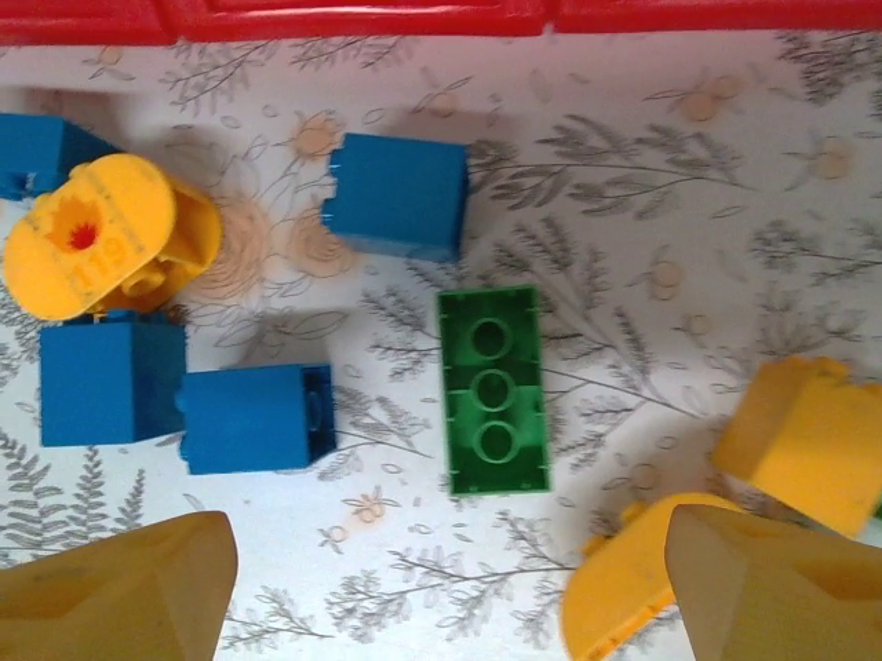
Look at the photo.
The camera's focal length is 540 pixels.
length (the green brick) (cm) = 6
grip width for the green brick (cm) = 3
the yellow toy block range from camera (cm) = 17
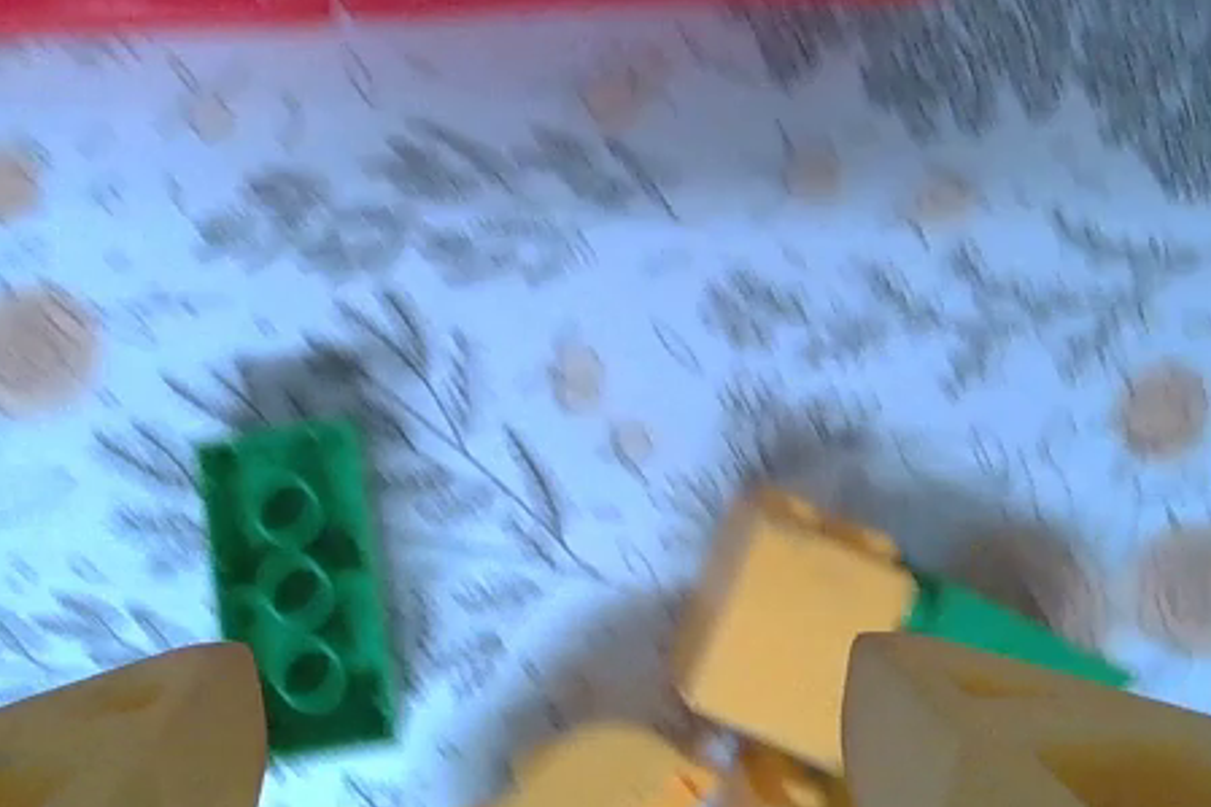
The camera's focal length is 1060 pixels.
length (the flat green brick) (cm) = 6
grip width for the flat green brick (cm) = 3
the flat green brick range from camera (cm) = 21
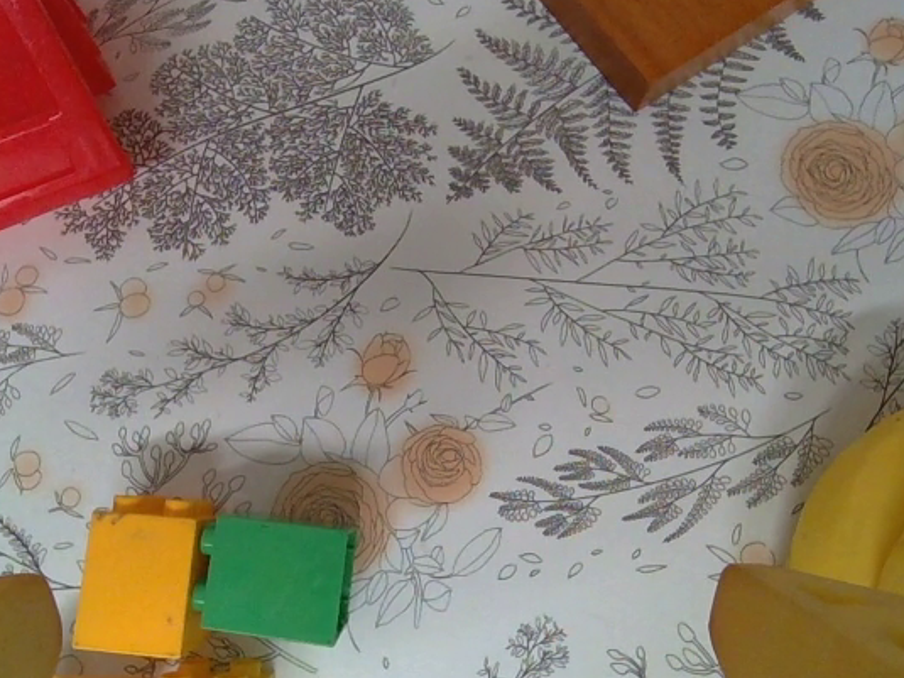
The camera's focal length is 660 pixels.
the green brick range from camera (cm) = 18
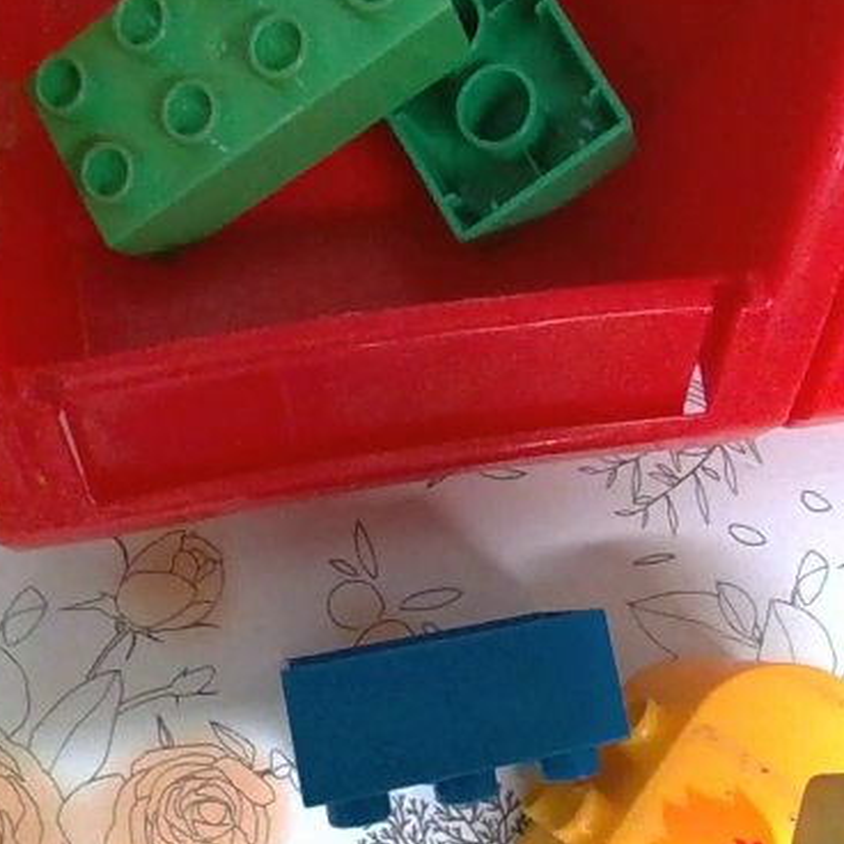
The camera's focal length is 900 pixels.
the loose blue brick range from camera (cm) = 13
